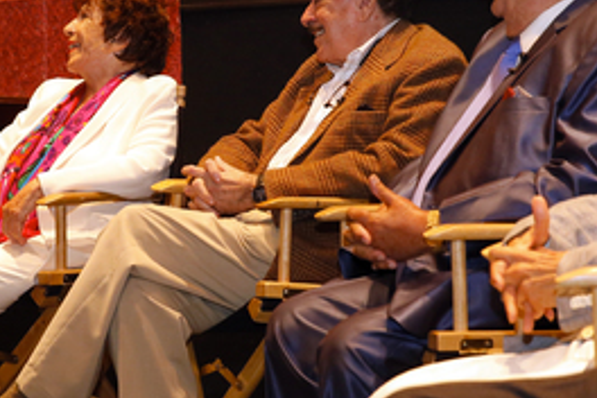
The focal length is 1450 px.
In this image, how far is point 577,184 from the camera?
2.70 metres

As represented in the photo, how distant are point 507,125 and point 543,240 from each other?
43cm

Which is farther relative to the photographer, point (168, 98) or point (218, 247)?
point (168, 98)

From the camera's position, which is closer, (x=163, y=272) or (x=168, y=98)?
(x=163, y=272)

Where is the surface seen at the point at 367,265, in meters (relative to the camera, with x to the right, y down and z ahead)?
(0.15, 0.14, 3.12)

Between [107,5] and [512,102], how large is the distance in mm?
1423

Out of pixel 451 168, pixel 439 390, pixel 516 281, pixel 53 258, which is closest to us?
pixel 439 390

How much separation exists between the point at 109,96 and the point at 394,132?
104 cm

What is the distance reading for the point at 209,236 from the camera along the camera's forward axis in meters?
3.28

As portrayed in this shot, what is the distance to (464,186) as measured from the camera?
9.52 ft

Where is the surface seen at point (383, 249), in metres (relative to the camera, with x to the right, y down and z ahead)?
(0.16, 0.10, 2.85)

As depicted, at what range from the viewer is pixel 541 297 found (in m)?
2.41

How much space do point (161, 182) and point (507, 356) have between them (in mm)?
1553

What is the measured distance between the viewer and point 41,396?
322cm

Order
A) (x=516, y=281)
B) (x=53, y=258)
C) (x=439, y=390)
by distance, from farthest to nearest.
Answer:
(x=53, y=258)
(x=516, y=281)
(x=439, y=390)

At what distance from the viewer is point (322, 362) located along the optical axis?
276 centimetres

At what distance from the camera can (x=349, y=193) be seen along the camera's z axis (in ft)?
10.4

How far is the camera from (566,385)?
206 cm

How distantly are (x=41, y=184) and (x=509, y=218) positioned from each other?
1404 mm

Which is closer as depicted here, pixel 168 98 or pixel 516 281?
pixel 516 281

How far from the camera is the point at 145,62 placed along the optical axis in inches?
157

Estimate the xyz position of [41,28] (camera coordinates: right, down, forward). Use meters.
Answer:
(-0.94, -0.63, 5.26)

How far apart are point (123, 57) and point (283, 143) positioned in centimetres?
64
